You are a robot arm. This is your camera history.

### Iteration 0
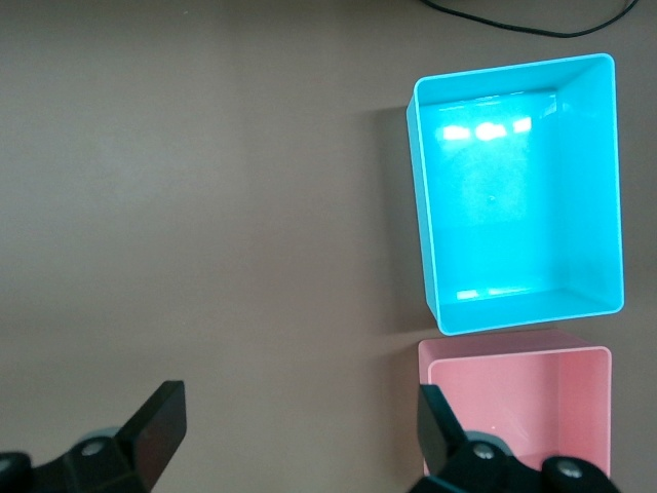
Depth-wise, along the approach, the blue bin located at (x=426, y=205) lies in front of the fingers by 35.3 cm.
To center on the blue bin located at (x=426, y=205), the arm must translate right.

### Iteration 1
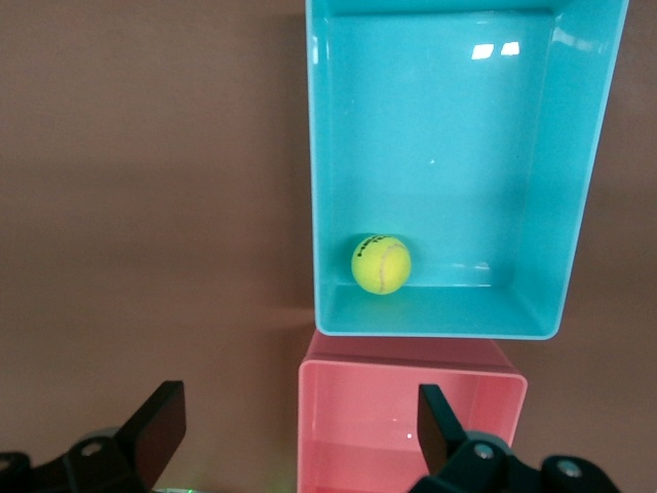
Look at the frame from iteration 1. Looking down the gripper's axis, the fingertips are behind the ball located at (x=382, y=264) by 26.0 cm.
